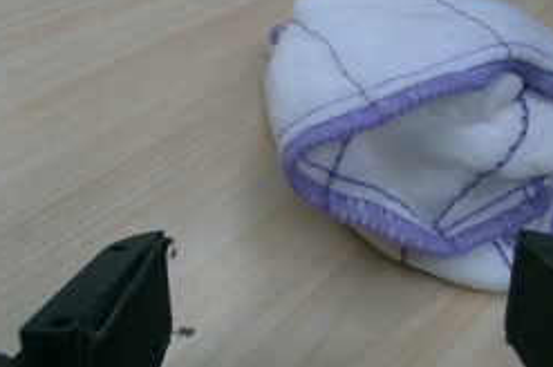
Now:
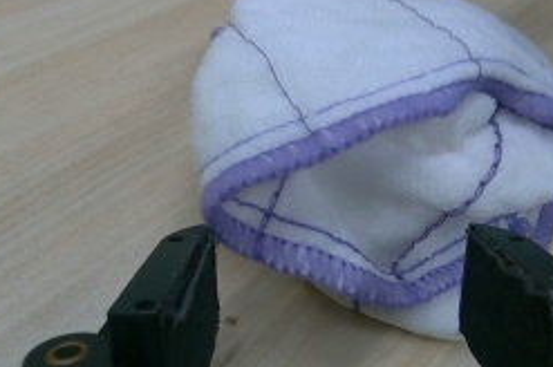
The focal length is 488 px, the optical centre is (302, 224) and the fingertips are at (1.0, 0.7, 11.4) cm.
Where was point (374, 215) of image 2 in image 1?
[419, 177]
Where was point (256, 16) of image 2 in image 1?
[316, 13]
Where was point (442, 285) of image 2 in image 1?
[478, 239]
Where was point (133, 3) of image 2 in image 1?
[198, 7]
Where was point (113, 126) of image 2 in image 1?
[188, 111]
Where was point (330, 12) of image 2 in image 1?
[378, 8]
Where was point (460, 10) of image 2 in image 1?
[489, 4]
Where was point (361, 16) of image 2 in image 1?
[405, 11]
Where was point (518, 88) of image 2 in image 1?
[542, 68]
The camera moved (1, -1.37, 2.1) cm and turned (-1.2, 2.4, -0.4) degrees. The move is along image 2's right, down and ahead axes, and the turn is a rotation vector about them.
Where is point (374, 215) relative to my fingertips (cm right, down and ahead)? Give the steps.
Match in image 1: (419, 177)
Lens distortion: small
Without the rotation = (419, 177) rotated by (1.2, -2.4, 0.4) degrees = (398, 168)
Parallax in y = 168 - 215 = -47 px
Pixels from centre = 168 - 224 = -56 px
Depth = (focal length * move down - pixels from centre * move ahead) / parallax = (488 * (-1.37) - (-56) * 2.1) / (-47) = (-668.56 - (-117.6)) / (-47) = -550.96 / (-47) = 11.7 cm
Right of the camera = (x - centre x) * depth / focal length = (374 - 302) * 11.7 / 488 = 1.7 cm
Down from the camera = (y - centre y) * depth / focal length = (215 - 224) * 11.7 / 488 = -0.2 cm
Offset = (right, down, depth) - fingertips = (1.7, -0.2, 11.7) - (1.0, 0.7, 11.4) = (0.7, -0.9, 0.3) cm
If I closed now, would that point be between the fingertips? maybe
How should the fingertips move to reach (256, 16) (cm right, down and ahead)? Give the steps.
Match in image 1: (316, 13)
Lens distortion: small
Without the rotation = (316, 13) rotated by (1.2, -2.4, 0.4) degrees = (297, 1)
Parallax in x = 297 - 256 = 41 px
Pixels from centre = 297 - 302 = -5 px
Depth = (focal length * move right - pixels from centre * move ahead) / parallax = (488 * 1 - (-5) * 2.1) / 41 = (488 - (-10.5)) / 41 = 498.5 / 41 = 12.2 cm
Right of the camera = (x - centre x) * depth / focal length = (256 - 302) * 12.2 / 488 = -1.1 cm
Down from the camera = (y - centre y) * depth / focal length = (16 - 224) * 12.2 / 488 = -5.2 cm
Offset = (right, down, depth) - fingertips = (-1.1, -5.2, 12.2) - (1.0, 0.7, 11.4) = (-2.1, -5.9, 0.8) cm
If I closed now, would that point be between the fingertips? no
